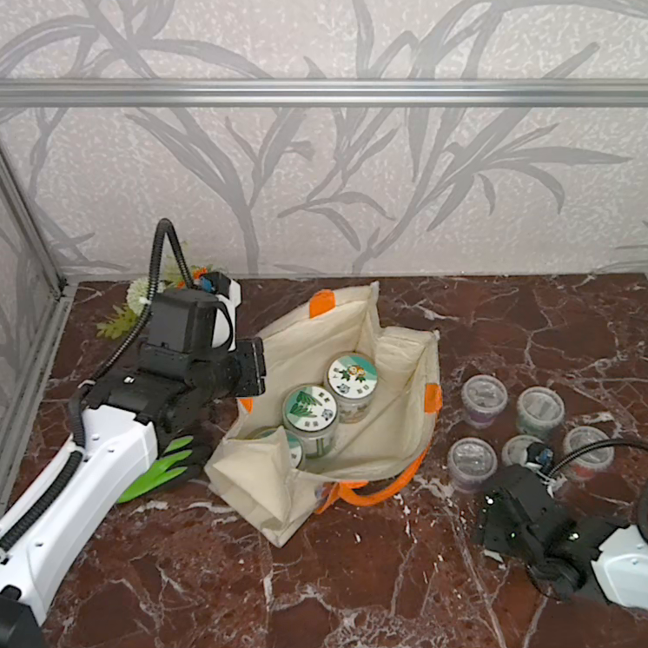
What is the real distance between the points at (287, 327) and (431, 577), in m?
0.39
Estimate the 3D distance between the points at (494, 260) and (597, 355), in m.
0.27
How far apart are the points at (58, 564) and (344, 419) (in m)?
0.59
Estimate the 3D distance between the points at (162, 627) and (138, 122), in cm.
74.7
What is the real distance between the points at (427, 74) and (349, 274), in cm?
42.3
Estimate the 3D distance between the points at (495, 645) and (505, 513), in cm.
22.6
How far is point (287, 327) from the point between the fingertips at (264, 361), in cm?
5.7
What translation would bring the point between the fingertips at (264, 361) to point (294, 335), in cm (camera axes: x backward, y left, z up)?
-3.3, -3.7, 3.4
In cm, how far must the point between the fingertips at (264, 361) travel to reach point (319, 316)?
9.8
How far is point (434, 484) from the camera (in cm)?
96.1
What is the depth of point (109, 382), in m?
0.58
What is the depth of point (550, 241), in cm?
122.0
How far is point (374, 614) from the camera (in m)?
0.84
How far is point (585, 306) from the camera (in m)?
1.20
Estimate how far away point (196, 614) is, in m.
0.84
